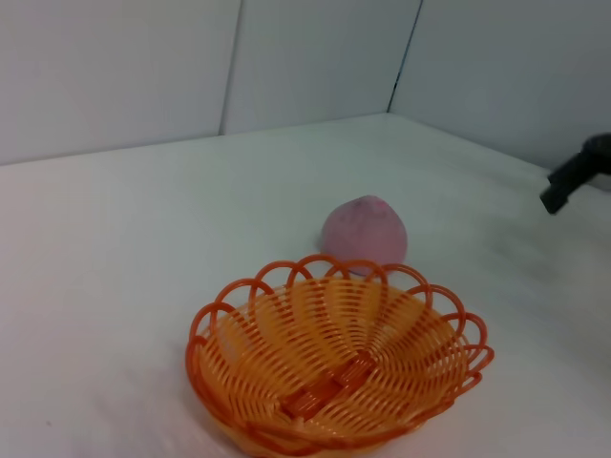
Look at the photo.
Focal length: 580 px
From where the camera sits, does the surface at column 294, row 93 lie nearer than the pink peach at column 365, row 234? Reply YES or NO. NO
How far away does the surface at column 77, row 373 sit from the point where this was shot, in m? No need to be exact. 0.28 meters
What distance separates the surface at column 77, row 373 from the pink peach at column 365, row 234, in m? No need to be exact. 0.21 meters
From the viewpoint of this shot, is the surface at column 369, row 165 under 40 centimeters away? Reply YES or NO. NO
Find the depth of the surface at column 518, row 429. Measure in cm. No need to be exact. 31 centimeters
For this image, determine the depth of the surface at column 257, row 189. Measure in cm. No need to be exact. 53 centimeters
